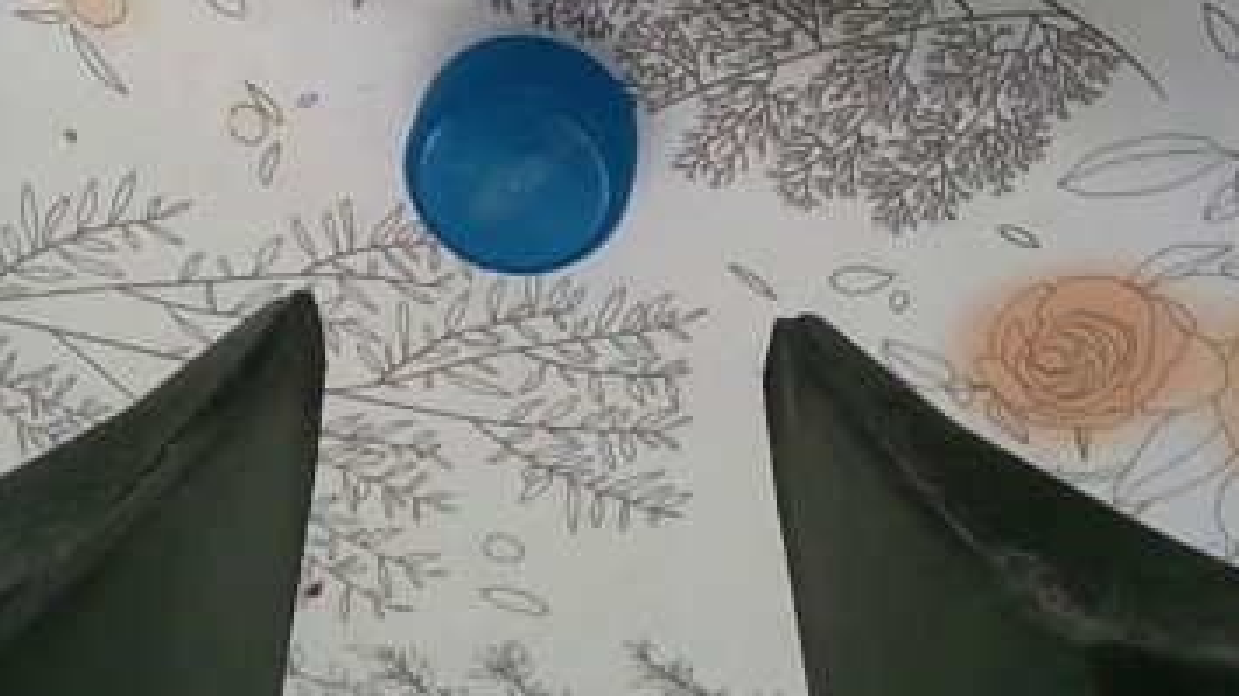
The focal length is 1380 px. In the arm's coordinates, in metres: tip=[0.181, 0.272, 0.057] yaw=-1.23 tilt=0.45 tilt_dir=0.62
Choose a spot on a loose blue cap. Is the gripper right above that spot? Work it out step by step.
Loose blue cap: pixel (523, 155)
Going straight down, the gripper lands at: (579, 204)
Error right in the image ≈ -0.007 m
Error up in the image ≈ 0.007 m
Image right, in the arm's axes = (cos(yaw), sin(yaw)) = (cos(-1.23), sin(-1.23)) = (0.334, -0.942)
Image up, in the arm's axes = (-sin(yaw), cos(yaw)) = (0.942, 0.334)
Move = error right × image right + error up × image up = -0.007 × (0.334, -0.942) + 0.007 × (0.942, 0.334) = (0.004, 0.009) m
Goal = tip + move = (0.181, 0.272) + (0.004, 0.009) = (0.185, 0.281) m
Distance to move = √(0.004² + 0.009²) = 0.010 m
Lined up (within 0.02 m)? 0.010 < 0.02, so yes
